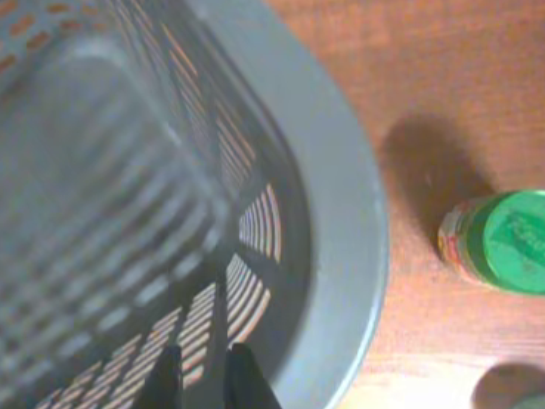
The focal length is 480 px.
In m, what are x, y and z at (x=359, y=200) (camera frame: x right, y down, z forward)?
(0.021, -0.001, 0.120)

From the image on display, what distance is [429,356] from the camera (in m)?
0.40

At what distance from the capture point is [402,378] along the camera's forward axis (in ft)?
1.30

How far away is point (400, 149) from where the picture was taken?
1.330 ft

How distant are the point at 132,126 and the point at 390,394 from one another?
0.968ft

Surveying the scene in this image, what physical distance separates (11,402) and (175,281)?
0.16 metres

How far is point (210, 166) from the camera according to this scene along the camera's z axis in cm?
36.8

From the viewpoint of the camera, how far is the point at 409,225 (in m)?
0.40

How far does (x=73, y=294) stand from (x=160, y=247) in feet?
0.26

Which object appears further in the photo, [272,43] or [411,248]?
[411,248]

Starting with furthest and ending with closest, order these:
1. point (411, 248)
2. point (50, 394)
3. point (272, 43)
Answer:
point (411, 248) → point (50, 394) → point (272, 43)

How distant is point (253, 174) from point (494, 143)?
0.29 m

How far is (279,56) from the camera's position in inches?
4.71

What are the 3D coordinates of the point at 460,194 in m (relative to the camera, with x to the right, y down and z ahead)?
(0.148, -0.009, 0.404)

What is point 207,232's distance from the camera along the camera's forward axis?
36.9cm

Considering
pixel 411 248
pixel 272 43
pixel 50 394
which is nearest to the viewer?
pixel 272 43

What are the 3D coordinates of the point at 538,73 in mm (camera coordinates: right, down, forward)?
(212, -106, 411)

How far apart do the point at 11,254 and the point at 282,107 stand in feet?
1.08

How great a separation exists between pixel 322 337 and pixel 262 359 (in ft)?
0.07

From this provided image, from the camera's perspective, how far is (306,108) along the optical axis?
11.9cm

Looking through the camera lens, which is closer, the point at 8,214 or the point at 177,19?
the point at 177,19

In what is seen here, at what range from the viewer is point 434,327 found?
39.8cm
